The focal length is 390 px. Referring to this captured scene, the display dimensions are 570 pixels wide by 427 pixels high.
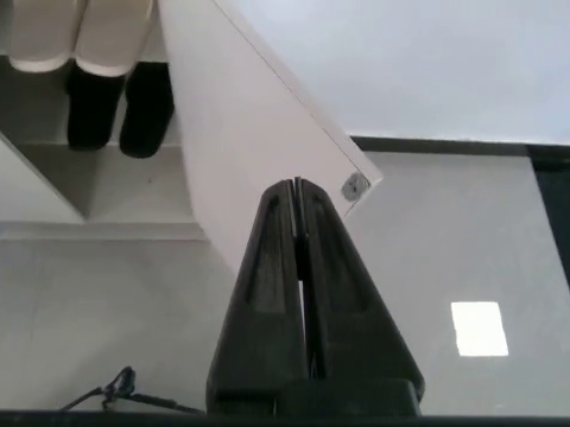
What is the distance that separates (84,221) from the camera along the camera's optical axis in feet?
2.86

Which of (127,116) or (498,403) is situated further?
(498,403)

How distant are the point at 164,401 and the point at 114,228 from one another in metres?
0.43

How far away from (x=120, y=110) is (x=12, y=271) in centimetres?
51.6

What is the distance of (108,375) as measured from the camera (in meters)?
0.89

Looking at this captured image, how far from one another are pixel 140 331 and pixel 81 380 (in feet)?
0.56

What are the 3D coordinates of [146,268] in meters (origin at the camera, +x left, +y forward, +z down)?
(0.344, 0.944, 0.136)

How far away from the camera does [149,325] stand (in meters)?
0.92

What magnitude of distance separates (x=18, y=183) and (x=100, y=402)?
1.717 feet

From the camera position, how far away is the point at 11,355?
0.87 m

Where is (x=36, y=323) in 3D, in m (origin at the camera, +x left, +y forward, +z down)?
(0.592, 0.888, 0.261)

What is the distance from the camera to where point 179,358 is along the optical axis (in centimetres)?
91.0

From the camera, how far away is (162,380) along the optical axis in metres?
0.90

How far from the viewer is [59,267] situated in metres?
0.92

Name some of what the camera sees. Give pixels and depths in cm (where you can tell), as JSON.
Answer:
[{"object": "open door", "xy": [258, 119]}, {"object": "black slippers", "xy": [146, 115], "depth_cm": 68.2}]

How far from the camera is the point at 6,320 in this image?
0.88 metres
